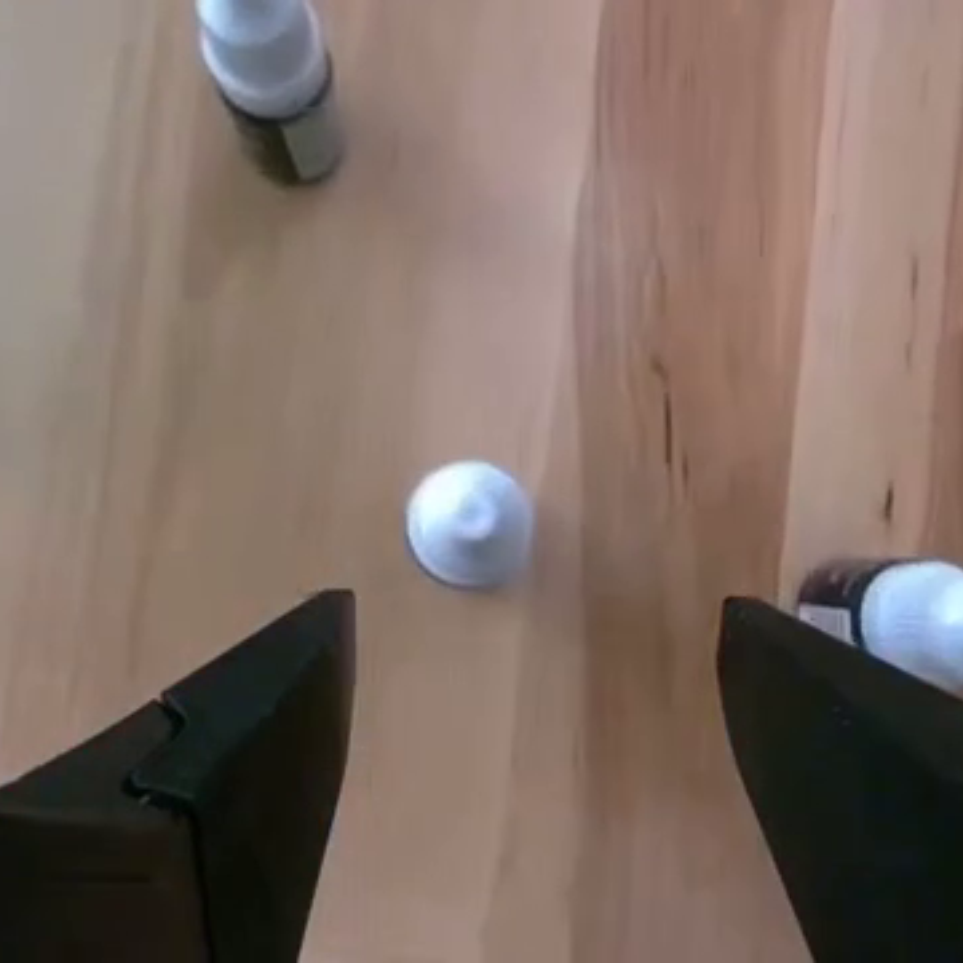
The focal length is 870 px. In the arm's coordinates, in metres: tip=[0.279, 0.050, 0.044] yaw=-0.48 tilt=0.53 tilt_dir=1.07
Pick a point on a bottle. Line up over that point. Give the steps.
Bottle: pixel (263, 49)
Spot straight below the gripper: (532, 641)
Offset right in the image ~ -0.040 m
Offset up in the image ~ 0.082 m
Image right, in the arm's axes = (cos(yaw), sin(yaw)) = (cos(-0.48), sin(-0.48)) = (0.887, -0.462)
Image up, in the arm's axes = (-sin(yaw), cos(yaw)) = (0.462, 0.887)
Move = offset right * image right + offset up * image up = -0.040 * (0.887, -0.462) + 0.082 * (0.462, 0.887) = (0.002, 0.091) m
New position = tip + move = (0.279, 0.050) + (0.002, 0.091) = (0.281, 0.141) m
Distance to move = sqrt(0.002**2 + 0.091**2) = 0.091 m
Lined up before the move (within 0.02 m)? 0.091 >= 0.02, so no
